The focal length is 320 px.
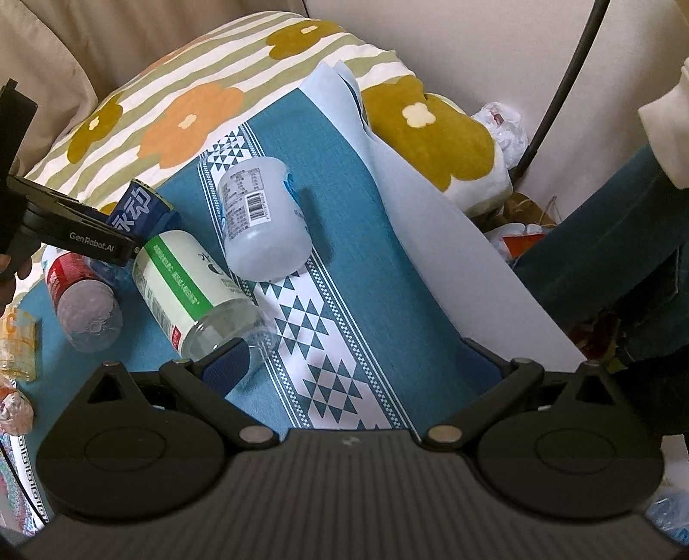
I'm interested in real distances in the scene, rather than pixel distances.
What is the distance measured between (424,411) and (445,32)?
771 millimetres

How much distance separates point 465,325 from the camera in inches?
6.61

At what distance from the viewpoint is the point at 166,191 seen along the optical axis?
0.982ft

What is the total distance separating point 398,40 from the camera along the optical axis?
2.399 ft

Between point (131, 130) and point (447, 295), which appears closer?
point (447, 295)

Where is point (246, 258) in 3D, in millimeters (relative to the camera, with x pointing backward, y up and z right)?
(-198, 6, -66)

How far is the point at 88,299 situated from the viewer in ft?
0.664

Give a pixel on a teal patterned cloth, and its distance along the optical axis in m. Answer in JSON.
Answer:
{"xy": [336, 241], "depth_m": 0.245}

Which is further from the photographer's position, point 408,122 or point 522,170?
point 522,170

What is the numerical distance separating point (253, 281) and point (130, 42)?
129.2cm

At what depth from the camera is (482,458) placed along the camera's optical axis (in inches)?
1.86

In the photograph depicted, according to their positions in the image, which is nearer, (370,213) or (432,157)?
(370,213)

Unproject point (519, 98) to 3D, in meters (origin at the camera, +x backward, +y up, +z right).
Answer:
(-0.542, 0.359, 0.359)

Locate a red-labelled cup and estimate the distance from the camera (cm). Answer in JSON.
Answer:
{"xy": [84, 297], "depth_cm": 20.0}

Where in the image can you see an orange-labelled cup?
(17, 340)

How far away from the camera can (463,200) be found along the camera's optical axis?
0.448 metres

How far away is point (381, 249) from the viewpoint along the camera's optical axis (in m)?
0.236

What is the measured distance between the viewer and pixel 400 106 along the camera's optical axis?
433 mm

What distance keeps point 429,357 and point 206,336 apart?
5.53 inches

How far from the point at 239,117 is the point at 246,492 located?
27.18 inches
